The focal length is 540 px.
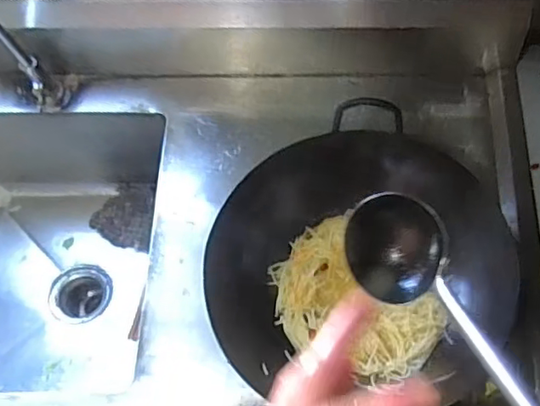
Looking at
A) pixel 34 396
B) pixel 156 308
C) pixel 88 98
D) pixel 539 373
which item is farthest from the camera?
pixel 156 308

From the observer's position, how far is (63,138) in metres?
1.25

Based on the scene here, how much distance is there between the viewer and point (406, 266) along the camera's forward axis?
593 mm

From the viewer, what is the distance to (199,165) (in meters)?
0.93

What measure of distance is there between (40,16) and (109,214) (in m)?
0.37

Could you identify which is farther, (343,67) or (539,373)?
(343,67)

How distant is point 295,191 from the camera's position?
73.8 centimetres

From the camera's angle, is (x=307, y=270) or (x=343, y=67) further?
(x=343, y=67)

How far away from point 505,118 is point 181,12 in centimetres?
55.8

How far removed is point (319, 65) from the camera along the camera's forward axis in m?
0.97

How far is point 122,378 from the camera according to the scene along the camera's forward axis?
1.30 metres

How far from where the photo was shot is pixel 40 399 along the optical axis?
3.963 feet

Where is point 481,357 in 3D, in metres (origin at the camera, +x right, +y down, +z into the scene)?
(0.189, 0.138, 0.450)

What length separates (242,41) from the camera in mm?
989

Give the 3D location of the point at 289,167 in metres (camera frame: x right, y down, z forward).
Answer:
(0.030, -0.044, 0.733)

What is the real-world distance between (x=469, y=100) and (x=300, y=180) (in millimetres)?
368

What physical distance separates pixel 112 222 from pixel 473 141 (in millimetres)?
716

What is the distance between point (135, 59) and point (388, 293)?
0.66m

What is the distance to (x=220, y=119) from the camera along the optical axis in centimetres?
96.4

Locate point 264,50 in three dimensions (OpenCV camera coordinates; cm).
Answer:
(0.1, -25.1, 98.2)

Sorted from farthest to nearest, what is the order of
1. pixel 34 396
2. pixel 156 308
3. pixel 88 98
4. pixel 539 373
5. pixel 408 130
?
1. pixel 156 308
2. pixel 34 396
3. pixel 88 98
4. pixel 408 130
5. pixel 539 373

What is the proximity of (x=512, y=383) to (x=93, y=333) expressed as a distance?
1.06 metres

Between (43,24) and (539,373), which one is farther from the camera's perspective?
(43,24)
